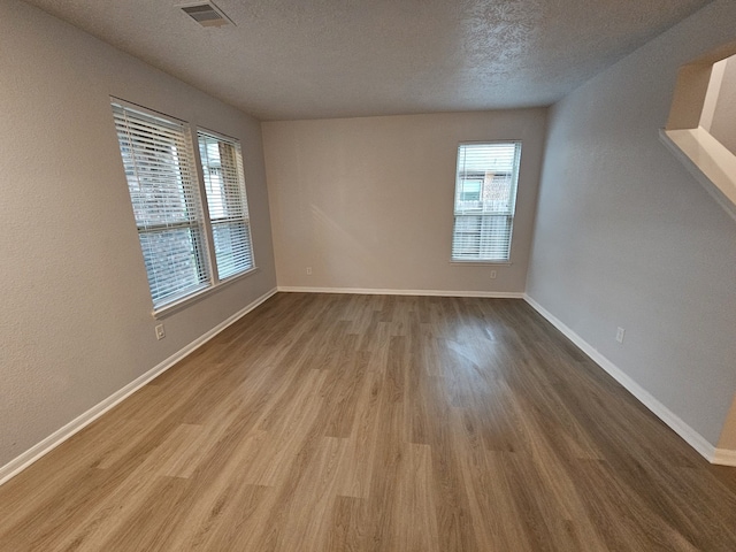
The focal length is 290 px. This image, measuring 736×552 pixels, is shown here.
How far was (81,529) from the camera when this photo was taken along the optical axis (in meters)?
1.29

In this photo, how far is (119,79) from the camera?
2094 mm

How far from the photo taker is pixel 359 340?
3.02 metres

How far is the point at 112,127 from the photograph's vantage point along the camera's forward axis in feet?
6.73

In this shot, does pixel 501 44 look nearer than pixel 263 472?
No

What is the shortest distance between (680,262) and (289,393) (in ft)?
9.14

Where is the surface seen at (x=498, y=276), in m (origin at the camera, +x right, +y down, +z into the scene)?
(1.95, 0.01, 4.29)

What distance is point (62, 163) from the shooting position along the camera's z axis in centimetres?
177

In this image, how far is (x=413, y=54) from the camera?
2.24 meters

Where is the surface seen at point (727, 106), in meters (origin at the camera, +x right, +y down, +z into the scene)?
(2.67, -1.26, 2.13)

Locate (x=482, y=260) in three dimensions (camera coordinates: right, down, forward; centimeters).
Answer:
(169, -23, 425)

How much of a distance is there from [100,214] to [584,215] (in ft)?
13.3

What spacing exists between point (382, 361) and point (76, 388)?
2.16 m

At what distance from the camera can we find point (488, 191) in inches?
159

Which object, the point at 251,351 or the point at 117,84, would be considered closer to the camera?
the point at 117,84

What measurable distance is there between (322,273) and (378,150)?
2.04m

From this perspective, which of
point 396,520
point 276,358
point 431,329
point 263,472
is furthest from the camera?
point 431,329

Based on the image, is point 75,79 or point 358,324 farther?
point 358,324

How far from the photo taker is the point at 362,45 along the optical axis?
2088 millimetres

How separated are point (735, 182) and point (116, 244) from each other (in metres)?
3.87

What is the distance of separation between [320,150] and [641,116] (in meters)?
3.45

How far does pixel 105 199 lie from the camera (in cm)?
202

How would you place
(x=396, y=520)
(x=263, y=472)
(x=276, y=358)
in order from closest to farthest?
(x=396, y=520) < (x=263, y=472) < (x=276, y=358)
